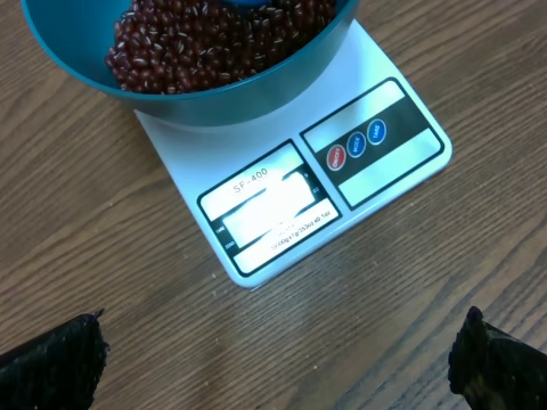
Euclidean point (455, 157)–point (285, 219) (inches): 4.4
depth of point (426, 142) (inches): 8.4
sensor-to-point (285, 219) distance (inches): 8.4
camera depth of point (358, 309) (inches): 8.3
estimated 3D distance, point (426, 142) to point (539, 342) (inches): 4.9
point (140, 194) distance from point (358, 309) (inches): 6.2
